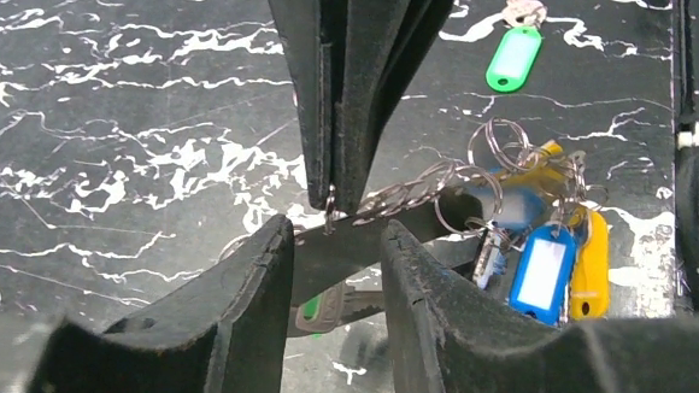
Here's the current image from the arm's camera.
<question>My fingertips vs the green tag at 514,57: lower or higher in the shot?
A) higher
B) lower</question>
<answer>B</answer>
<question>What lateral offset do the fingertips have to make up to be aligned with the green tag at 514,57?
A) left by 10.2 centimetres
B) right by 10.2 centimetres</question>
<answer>B</answer>
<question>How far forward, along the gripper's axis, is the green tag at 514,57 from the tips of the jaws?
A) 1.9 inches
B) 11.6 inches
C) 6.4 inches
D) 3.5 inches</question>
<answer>C</answer>
